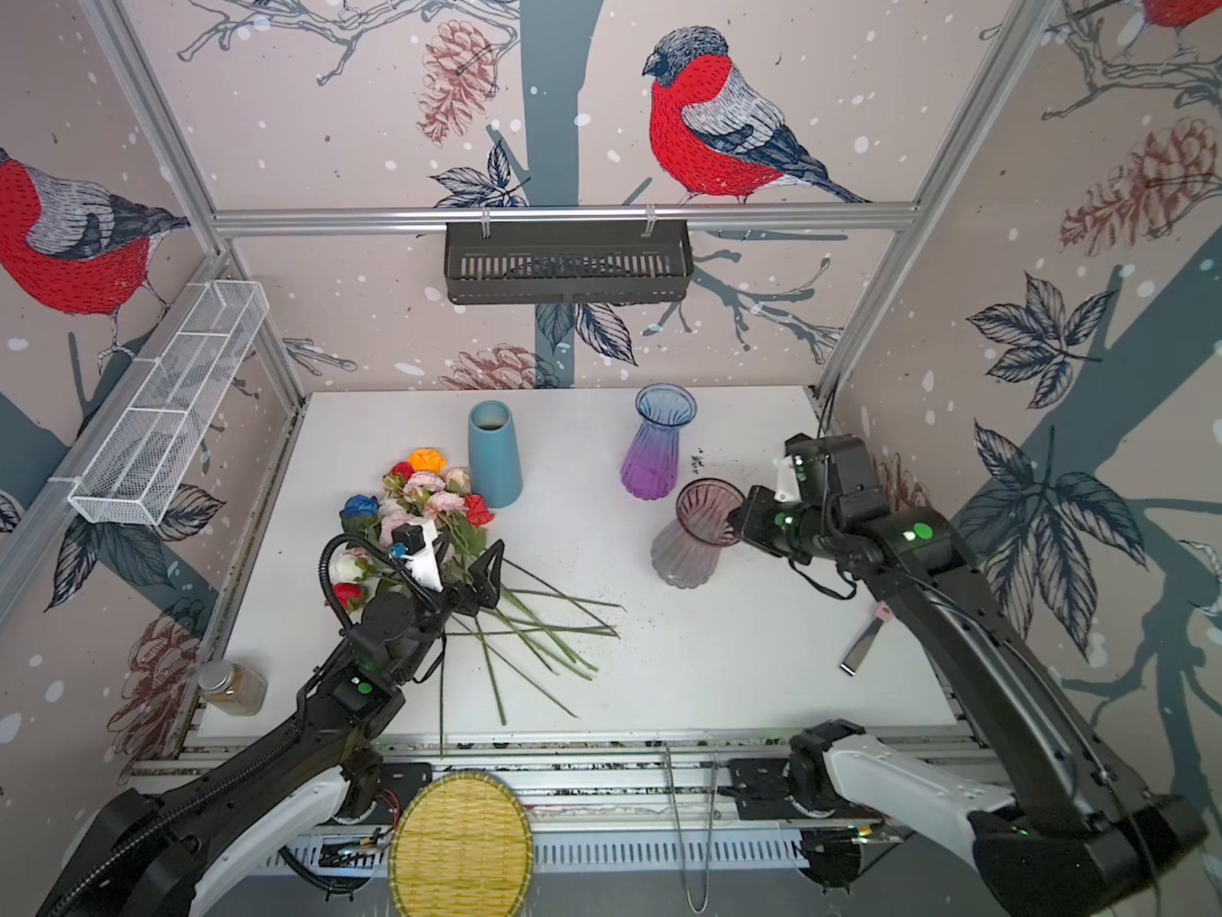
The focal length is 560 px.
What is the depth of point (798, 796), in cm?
71.2
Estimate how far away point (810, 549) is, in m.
0.583
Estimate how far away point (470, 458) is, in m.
0.984
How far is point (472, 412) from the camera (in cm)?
92.5
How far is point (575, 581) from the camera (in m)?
0.956
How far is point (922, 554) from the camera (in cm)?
47.3
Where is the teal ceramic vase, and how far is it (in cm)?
(497, 462), 93.3 cm
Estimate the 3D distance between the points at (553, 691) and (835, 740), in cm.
37.2
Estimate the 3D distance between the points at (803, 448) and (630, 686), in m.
0.484
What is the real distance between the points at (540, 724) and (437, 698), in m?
0.158
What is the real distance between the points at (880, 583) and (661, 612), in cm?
46.3
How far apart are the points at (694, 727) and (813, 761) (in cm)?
18.6
